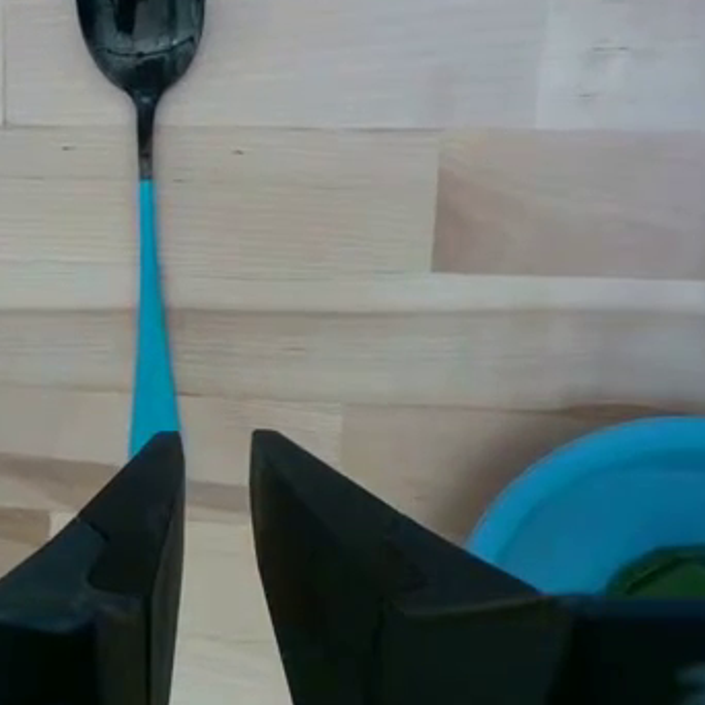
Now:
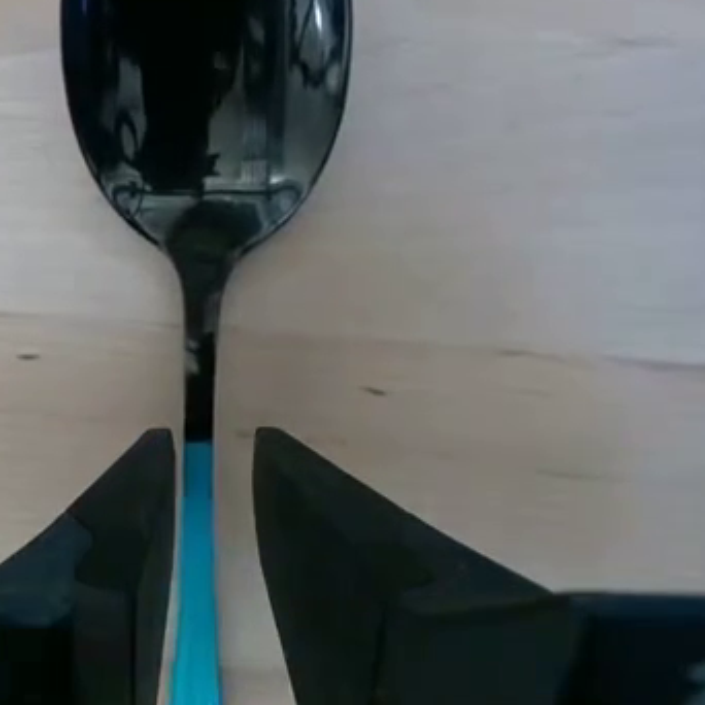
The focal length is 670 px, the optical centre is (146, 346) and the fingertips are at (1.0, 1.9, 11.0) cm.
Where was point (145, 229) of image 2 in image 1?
[114, 80]
